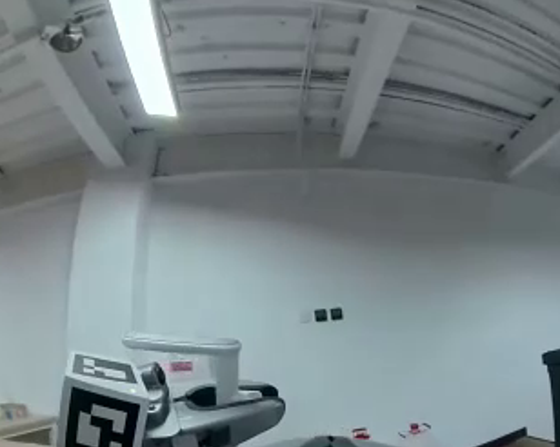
[INFO] farther one between point [486, 395] and point [520, 313]: point [520, 313]
[INFO] viewer distance to point [497, 242]: 2.16 m
[INFO] point [159, 315] range from camera: 1.89 m
[INFO] point [270, 93] range from camera: 2.15 m
[INFO] lens-to-point [408, 244] distance: 2.14 m
[INFO] sensor-to-point [522, 144] distance: 2.19 m
